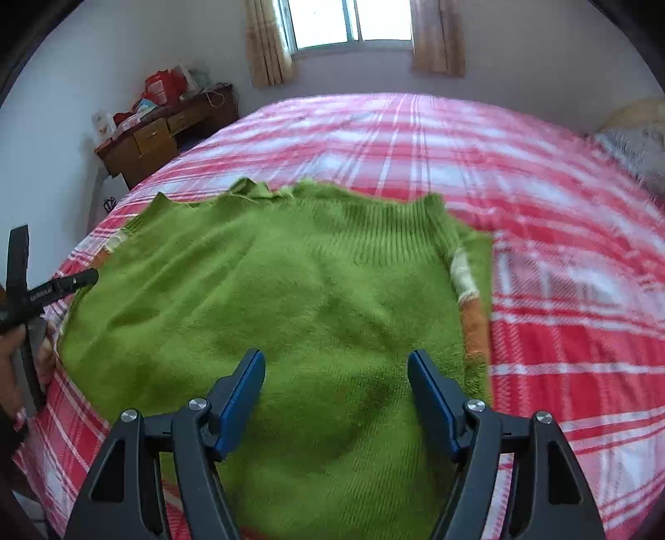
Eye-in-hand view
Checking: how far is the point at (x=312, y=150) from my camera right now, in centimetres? It's 38.1 centimetres away.
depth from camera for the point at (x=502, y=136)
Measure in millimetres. I'd say 414 millimetres.
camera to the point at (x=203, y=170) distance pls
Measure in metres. I'd say 0.417 metres.
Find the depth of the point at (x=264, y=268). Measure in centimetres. The camera is 17.1 centimetres from the point at (x=264, y=268).
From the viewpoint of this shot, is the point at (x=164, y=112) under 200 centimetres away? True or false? true
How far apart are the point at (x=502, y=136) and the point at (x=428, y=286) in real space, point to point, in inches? It's about 21.3 inches.
